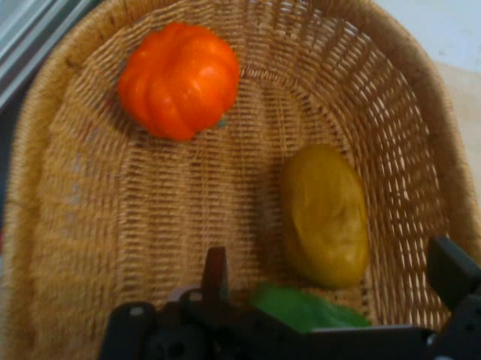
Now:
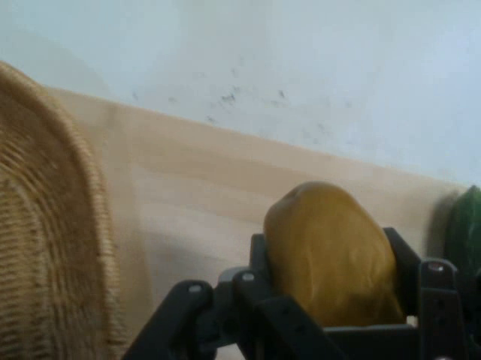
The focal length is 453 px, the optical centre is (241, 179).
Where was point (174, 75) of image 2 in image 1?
[457, 29]
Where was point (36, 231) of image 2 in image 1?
[347, 152]
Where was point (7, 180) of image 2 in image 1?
[321, 106]
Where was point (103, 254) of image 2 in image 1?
[461, 162]
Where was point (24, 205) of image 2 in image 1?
[336, 129]
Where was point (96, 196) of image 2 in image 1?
[450, 113]
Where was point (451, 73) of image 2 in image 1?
out of view
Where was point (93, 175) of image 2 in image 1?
[446, 95]
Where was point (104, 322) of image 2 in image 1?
[461, 219]
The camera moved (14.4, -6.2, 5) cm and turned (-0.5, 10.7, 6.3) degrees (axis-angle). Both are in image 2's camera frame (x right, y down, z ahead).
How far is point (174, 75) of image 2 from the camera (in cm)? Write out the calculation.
In image 1: (457, 29)
Lens distortion: small
With the camera's turn undone = (457, 29) rotated by (0.5, -10.7, -6.3) degrees = (345, 17)
Disparity in x = 345 - 174 = 171 px
Pixels from centre = 345 - 241 = 104 px
Depth = (focal length * move right - pixels from centre * move ahead) / disparity = (453 * 14.4 - 104 * 5) / 171 = (6523.2 - 520) / 171 = 6003.2 / 171 = 35.1 cm
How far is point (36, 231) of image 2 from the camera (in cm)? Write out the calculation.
In image 1: (347, 152)
Lens distortion: small
With the camera's turn undone = (347, 152) rotated by (0.5, -10.7, -6.3) degrees = (257, 142)
Disparity in x = 257 - 36 = 221 px
Pixels from centre = 257 - 241 = 16 px
Depth = (focal length * move right - pixels from centre * move ahead) / disparity = (453 * 14.4 - 16 * 5) / 221 = (6523.2 - 80) / 221 = 6443.2 / 221 = 29.2 cm
